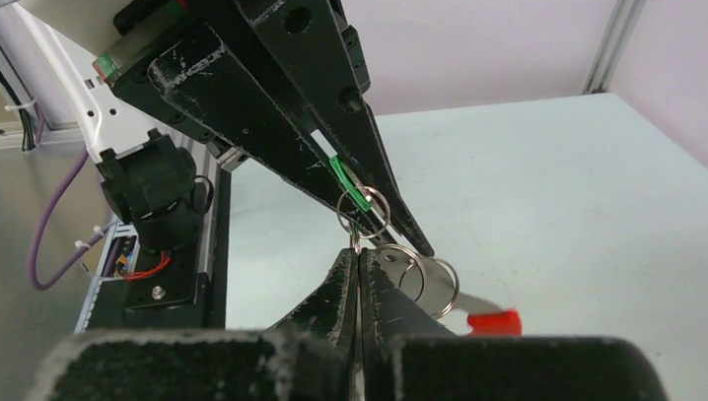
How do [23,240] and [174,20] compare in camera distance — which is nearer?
[174,20]

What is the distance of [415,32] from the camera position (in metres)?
0.720

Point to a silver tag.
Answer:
(412, 271)

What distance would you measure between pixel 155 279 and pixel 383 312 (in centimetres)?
45.5

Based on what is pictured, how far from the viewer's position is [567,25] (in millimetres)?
752

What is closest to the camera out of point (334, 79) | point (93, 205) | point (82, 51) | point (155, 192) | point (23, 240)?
point (334, 79)

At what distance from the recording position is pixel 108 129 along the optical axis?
400 mm

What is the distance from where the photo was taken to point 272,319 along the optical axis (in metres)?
0.448

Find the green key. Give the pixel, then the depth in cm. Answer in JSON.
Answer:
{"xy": [349, 181], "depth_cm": 15.1}

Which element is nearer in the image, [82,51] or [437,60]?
[82,51]

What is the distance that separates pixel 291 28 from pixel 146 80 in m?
0.041

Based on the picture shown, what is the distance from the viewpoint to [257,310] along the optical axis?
0.456 m

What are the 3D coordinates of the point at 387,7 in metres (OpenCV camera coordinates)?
(0.053, -0.310, 0.684)

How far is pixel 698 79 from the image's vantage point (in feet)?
2.062

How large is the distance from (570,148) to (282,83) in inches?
25.53

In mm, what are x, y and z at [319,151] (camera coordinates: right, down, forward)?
(-11, -17, 145)

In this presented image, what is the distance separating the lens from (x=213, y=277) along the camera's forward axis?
49.3cm

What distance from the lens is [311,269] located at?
1.623 feet

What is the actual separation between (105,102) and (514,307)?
1.500ft
